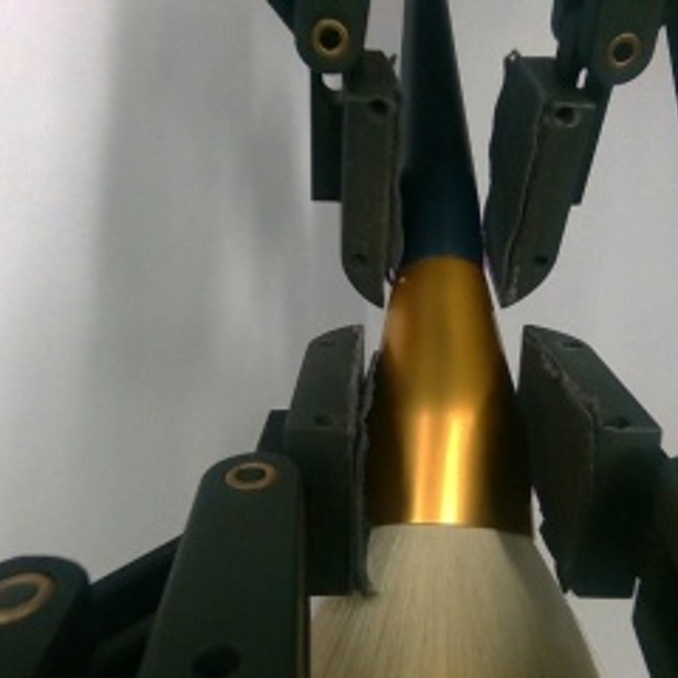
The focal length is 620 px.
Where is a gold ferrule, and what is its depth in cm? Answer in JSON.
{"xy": [444, 467], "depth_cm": 7.3}
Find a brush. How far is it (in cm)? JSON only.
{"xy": [467, 614], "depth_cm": 6.3}
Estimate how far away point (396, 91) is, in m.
0.09
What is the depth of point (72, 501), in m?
0.16
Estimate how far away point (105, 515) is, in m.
0.16
